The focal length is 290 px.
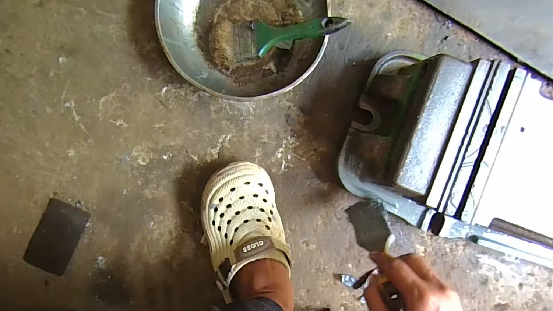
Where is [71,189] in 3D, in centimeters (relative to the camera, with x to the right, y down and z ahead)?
(-34.1, 5.6, 48.9)

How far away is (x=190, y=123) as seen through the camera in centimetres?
48.8

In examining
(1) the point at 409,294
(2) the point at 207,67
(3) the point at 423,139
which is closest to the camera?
(1) the point at 409,294

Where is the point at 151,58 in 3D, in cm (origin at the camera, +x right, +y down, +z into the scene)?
(-20.7, -16.0, 48.7)

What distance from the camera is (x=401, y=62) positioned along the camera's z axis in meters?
0.464

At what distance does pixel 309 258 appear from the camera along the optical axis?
49.9 cm

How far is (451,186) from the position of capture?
1.175 feet

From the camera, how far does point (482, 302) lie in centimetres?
51.0

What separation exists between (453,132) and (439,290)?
191 mm

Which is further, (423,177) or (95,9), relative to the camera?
(95,9)

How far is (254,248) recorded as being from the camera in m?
0.401

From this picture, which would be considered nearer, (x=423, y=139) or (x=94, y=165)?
(x=423, y=139)

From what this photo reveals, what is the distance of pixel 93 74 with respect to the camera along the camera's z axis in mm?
486

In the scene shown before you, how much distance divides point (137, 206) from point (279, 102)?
295 mm

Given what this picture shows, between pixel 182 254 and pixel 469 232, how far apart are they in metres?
0.477

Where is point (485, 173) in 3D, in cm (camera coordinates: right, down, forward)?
(25.8, 2.2, 35.8)

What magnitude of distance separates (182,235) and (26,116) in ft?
1.040

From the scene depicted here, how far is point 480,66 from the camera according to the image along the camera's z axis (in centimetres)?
36.3

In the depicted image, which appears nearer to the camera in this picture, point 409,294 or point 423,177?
point 409,294

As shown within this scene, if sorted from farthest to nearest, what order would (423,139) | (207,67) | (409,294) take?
(207,67)
(423,139)
(409,294)

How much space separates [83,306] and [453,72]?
0.681m

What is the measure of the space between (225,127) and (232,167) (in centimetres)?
8.7

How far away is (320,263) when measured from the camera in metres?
0.499
